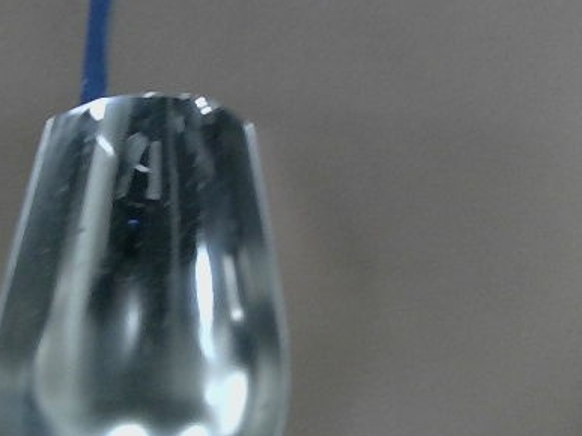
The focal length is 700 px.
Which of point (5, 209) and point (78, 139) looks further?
point (5, 209)

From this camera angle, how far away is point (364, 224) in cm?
26.3

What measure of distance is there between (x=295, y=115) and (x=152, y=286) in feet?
0.271

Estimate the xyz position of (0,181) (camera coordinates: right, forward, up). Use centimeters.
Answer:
(-11.0, 25.6, 1.4)

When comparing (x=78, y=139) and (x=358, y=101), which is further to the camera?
(x=358, y=101)

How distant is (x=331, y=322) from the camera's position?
0.868 ft

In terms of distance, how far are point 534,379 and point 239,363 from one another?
0.371 ft

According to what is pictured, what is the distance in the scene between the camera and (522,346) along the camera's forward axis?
0.883 feet

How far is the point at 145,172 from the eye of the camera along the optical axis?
236 millimetres

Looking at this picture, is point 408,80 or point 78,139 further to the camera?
point 408,80

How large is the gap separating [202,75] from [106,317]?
9.5 cm

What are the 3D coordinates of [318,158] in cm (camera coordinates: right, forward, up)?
(1.0, 26.1, 2.2)

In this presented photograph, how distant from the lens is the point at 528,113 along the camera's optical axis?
0.865 ft

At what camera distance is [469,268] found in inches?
10.48

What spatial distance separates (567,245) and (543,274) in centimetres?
1.4

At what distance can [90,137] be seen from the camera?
0.771 feet

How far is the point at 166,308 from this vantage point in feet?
0.766

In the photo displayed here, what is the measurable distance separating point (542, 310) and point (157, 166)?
0.152m

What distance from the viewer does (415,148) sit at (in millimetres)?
262

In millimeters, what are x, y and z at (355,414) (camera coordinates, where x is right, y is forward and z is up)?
(24, 267, -74)

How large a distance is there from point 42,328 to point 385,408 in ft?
0.425
